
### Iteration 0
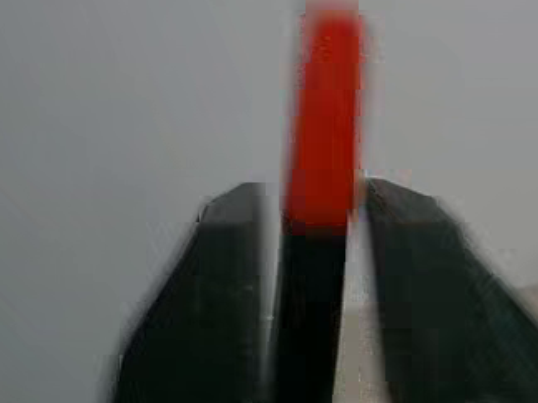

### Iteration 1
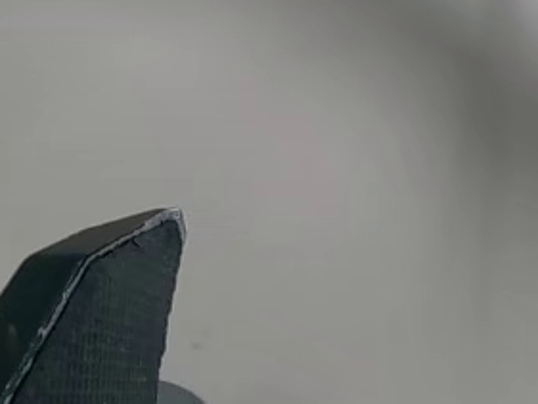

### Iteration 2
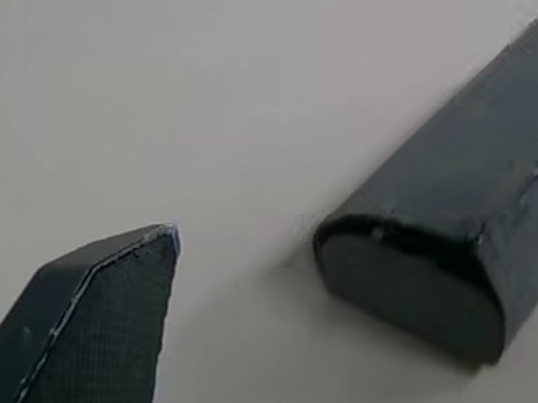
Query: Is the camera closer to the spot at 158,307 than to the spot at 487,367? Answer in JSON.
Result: {"value": true}
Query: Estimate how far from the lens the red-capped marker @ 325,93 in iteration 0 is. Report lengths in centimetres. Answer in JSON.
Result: {"value_cm": 9.1}
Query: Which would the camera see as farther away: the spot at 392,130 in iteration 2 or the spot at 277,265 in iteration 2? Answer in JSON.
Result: {"value": "spot at 392,130 in iteration 2"}
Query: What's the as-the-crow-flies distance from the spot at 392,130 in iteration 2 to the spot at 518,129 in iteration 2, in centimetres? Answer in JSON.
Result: {"value_cm": 6.5}
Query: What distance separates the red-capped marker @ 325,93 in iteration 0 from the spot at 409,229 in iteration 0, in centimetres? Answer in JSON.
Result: {"value_cm": 2.2}
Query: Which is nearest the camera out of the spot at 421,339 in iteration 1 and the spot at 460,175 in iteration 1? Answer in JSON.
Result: {"value": "spot at 421,339 in iteration 1"}
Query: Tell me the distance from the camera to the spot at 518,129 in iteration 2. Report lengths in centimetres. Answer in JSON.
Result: {"value_cm": 19.1}
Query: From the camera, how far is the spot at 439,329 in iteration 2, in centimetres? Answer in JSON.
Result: {"value_cm": 16.9}
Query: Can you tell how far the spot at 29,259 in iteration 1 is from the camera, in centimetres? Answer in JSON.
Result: {"value_cm": 8.2}
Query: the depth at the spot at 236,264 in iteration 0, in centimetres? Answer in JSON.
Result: {"value_cm": 7.6}
